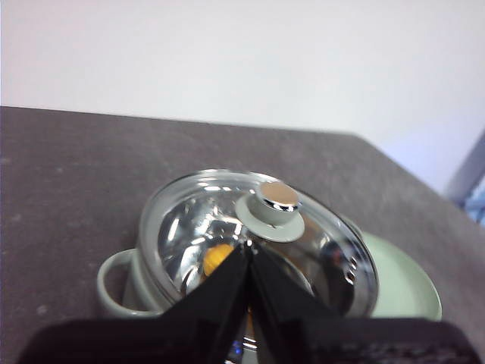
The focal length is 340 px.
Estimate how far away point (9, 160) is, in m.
0.539
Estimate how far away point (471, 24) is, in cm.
106.4
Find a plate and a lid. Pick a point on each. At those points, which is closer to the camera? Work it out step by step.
Plate: at (408, 293), depth ≈ 54.3 cm
Lid: at (208, 208), depth ≈ 40.7 cm
Depths: 40.7 < 54.3
Closer: lid
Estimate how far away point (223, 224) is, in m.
0.409
